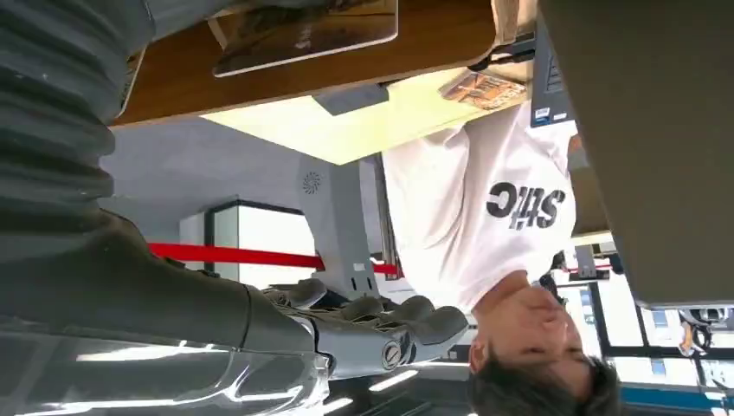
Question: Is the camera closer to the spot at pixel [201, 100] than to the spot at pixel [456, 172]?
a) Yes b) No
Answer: a

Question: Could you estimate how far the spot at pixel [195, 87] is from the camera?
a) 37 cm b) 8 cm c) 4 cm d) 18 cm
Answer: d

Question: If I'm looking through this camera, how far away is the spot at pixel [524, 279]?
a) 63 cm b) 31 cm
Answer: a

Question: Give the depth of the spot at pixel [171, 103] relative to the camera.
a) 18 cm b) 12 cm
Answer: a

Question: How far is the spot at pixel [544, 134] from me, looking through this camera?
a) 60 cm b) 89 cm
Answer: a

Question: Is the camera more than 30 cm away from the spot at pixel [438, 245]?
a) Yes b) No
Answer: a

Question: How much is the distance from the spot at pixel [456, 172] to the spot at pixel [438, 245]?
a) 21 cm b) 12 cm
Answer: b

